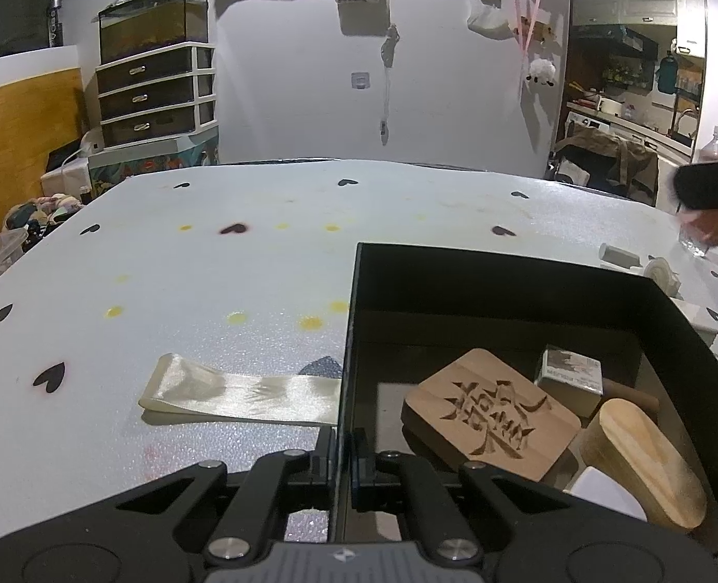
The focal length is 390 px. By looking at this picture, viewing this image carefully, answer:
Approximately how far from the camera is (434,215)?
0.435 meters

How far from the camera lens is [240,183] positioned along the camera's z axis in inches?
20.70

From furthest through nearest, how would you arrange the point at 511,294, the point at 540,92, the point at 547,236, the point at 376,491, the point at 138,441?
the point at 540,92, the point at 547,236, the point at 511,294, the point at 138,441, the point at 376,491

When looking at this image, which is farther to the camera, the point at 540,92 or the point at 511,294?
the point at 540,92

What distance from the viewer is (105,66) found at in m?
0.827

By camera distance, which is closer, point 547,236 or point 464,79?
point 547,236

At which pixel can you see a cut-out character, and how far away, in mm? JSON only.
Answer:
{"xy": [491, 416], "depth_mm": 168}

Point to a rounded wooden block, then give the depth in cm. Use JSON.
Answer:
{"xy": [644, 460], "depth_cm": 13.7}

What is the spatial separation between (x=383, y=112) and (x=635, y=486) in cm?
123.0

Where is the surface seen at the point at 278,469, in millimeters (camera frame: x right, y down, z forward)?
(-19, 43, 85)

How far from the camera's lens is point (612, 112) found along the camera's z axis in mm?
2176

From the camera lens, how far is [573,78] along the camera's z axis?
8.746 feet

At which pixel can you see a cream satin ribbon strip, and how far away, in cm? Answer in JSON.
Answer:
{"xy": [240, 390], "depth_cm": 20.3}

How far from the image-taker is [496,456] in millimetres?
148

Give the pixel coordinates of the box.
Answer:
[354,331]

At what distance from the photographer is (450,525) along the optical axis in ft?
0.200

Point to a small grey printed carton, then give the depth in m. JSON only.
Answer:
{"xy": [569, 377], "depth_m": 0.189}

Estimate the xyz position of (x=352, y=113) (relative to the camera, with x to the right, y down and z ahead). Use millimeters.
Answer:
(-18, -582, 1163)

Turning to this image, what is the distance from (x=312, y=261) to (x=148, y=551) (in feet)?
0.961

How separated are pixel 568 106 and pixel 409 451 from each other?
347.5 centimetres

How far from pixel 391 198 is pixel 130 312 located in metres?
0.331

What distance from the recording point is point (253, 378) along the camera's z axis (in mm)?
211
